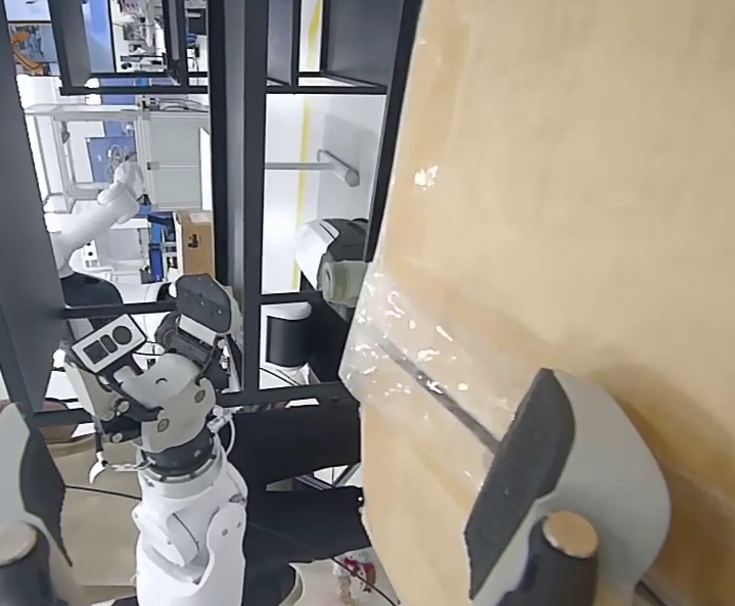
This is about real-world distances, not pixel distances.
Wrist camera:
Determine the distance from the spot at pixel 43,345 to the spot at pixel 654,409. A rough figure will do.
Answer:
32 in.
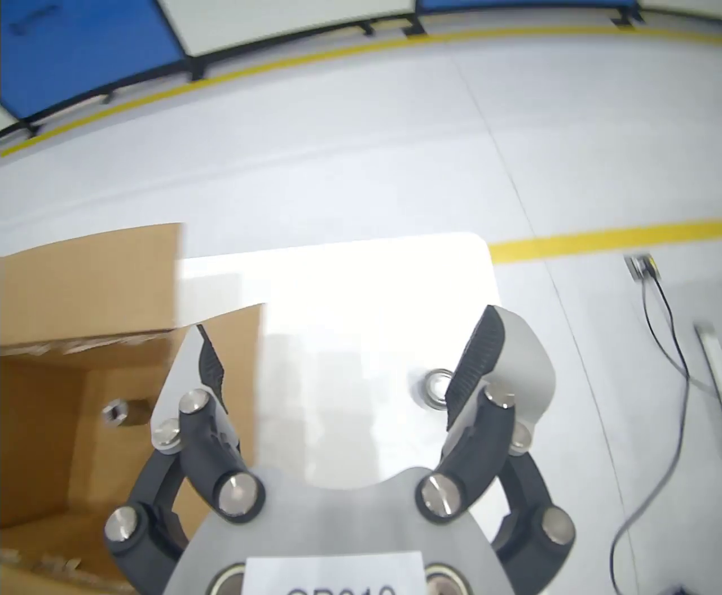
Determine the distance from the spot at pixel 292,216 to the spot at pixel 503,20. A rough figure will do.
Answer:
76 in.
